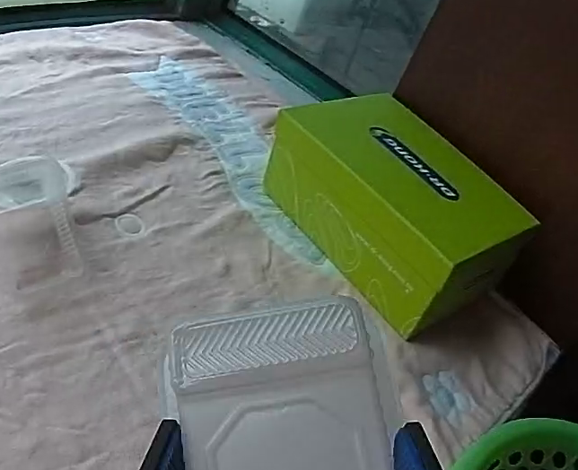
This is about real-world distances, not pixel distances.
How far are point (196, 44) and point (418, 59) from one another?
0.362m

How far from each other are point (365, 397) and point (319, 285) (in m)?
0.318

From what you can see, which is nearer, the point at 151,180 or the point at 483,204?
the point at 483,204

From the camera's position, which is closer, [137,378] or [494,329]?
[137,378]

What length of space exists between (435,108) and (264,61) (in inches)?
13.96

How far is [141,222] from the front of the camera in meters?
0.437

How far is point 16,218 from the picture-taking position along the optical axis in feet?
1.274

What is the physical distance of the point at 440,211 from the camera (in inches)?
16.49

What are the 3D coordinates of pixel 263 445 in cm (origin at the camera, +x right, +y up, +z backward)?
(-0.6, -5.0, -12.5)

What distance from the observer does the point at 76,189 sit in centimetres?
44.0

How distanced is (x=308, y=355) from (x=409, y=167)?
1.116 ft

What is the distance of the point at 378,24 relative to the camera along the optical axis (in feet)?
3.850

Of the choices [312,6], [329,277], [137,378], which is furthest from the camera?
[312,6]

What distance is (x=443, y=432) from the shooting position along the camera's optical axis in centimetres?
35.9

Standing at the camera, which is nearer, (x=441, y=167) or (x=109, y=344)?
(x=109, y=344)

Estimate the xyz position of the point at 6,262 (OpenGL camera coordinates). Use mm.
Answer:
(-201, -15, -358)

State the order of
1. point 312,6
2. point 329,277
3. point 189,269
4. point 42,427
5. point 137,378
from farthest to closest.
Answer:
point 312,6, point 329,277, point 189,269, point 137,378, point 42,427

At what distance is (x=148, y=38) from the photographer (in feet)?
2.418

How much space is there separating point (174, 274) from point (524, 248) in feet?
1.070

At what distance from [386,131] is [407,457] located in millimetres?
413

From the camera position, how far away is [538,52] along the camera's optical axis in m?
0.444

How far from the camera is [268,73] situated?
30.42 inches

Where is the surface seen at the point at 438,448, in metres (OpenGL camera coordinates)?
(0.103, -0.144, -0.347)
